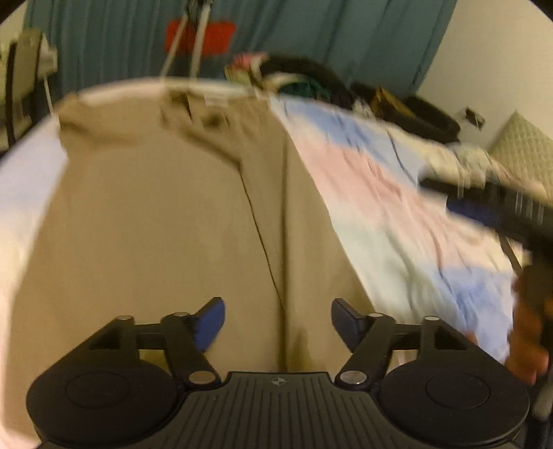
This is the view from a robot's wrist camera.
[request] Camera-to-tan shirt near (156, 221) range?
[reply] 0.254m
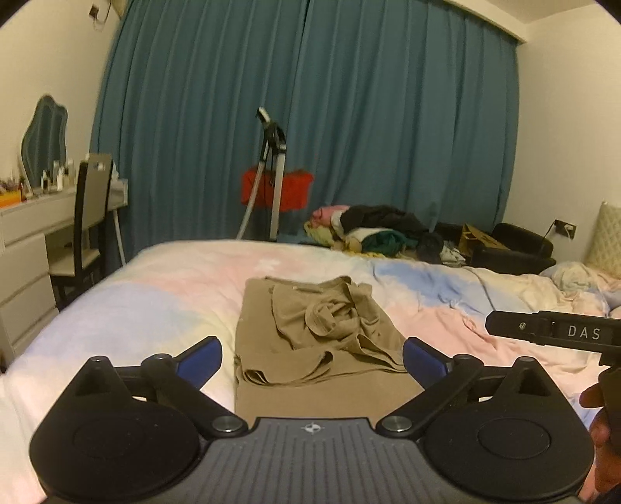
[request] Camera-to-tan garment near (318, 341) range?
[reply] 0.384m
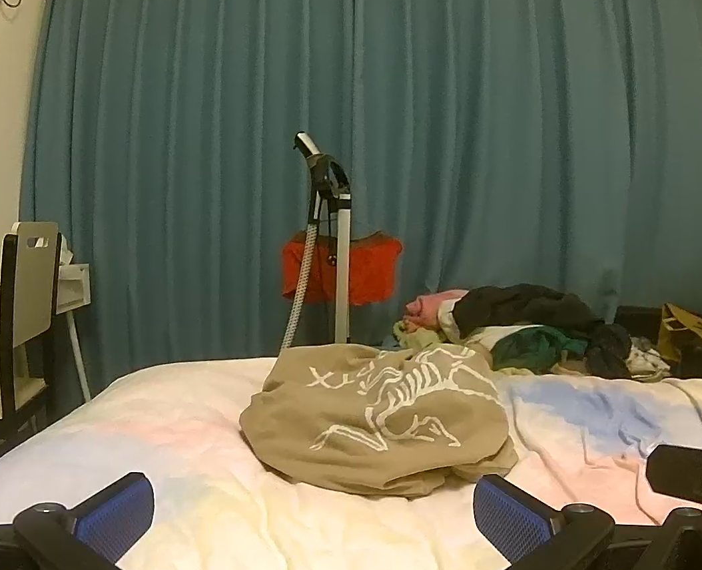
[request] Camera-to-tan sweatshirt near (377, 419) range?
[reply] 0.498m
